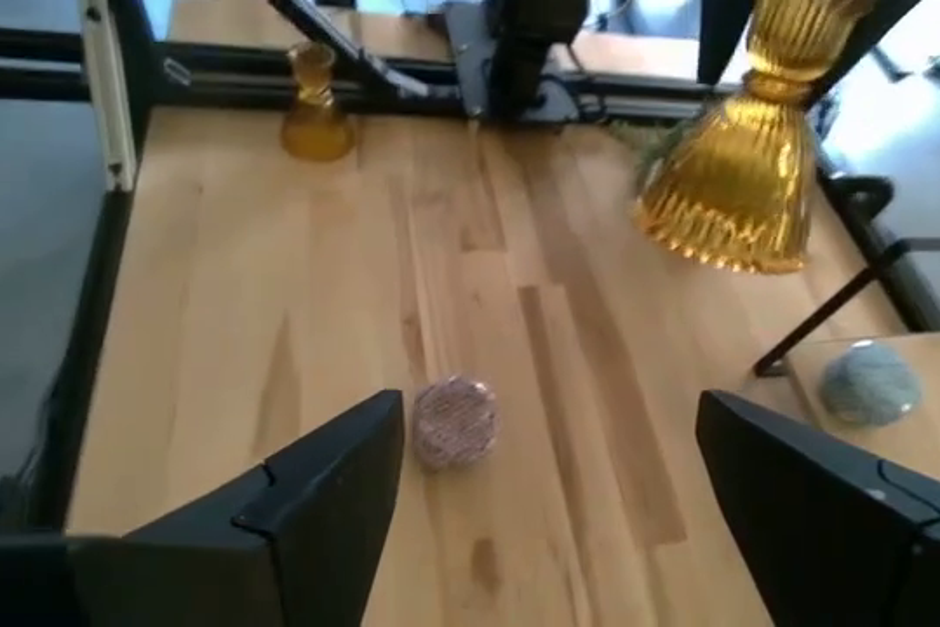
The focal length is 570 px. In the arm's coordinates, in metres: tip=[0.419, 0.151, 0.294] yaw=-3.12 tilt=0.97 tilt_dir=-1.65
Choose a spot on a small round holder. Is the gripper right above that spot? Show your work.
Small round holder: pixel (455, 420)
Spot straight below the gripper: (457, 615)
Offset right in the image ≈ -0.011 m
Offset up in the image ≈ 0.114 m
Image right, in the arm's axes = (cos(yaw), sin(yaw)) = (cos(-3.12), sin(-3.12)) = (-1.000, -0.022)
Image up, in the arm's axes = (-sin(yaw), cos(yaw)) = (0.022, -1.000)
Move = offset right · image right + offset up · image up = -0.011 · (-1.000, -0.022) + 0.114 · (0.022, -1.000) = (0.014, -0.114) m
Target = tip + move = (0.419, 0.151) + (0.014, -0.114) = (0.433, 0.037) m
Distance to move = √(0.014² + (-0.114)²) = 0.115 m
Lined up (within 0.02 m)? 0.115 ≥ 0.02, so no
